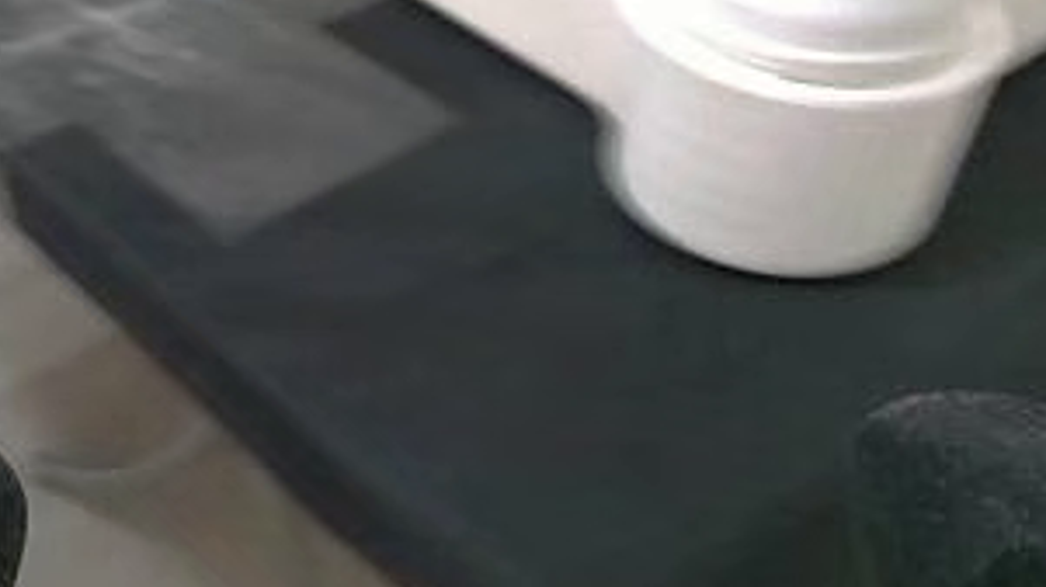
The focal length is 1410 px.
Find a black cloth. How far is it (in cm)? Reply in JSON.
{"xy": [568, 425], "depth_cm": 20.6}
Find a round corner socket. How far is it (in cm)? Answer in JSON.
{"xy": [776, 178], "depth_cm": 22.1}
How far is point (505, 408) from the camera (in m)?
0.209
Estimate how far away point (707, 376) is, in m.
0.213
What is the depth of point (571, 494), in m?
0.197
